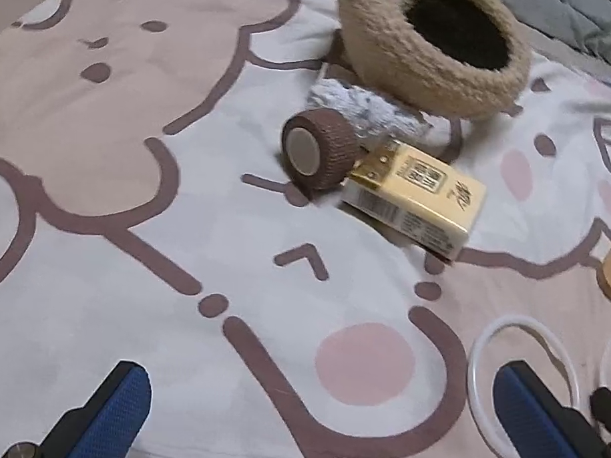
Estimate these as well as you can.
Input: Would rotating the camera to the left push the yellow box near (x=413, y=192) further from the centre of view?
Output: Yes.
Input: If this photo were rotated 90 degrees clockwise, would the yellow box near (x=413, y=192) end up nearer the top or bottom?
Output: Bottom.
